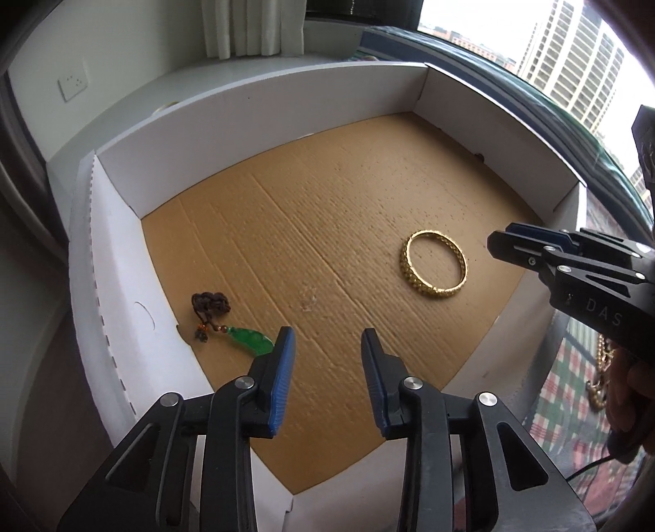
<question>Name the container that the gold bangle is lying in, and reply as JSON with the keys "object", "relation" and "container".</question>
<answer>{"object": "gold bangle", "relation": "in", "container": "cardboard box"}</answer>
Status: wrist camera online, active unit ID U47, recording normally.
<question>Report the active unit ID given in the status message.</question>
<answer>U47</answer>
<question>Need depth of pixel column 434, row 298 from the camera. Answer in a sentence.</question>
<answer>The range from the camera to pixel column 434, row 298 is 193mm.</answer>
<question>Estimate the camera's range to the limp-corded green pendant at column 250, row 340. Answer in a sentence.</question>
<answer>The estimated depth of the limp-corded green pendant at column 250, row 340 from the camera is 165mm.</answer>
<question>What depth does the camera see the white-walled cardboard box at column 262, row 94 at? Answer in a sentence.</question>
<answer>The white-walled cardboard box at column 262, row 94 sits 196mm from the camera.</answer>
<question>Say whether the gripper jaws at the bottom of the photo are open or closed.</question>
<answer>Open</answer>
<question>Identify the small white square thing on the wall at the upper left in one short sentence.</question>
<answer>It is a wall socket.</answer>
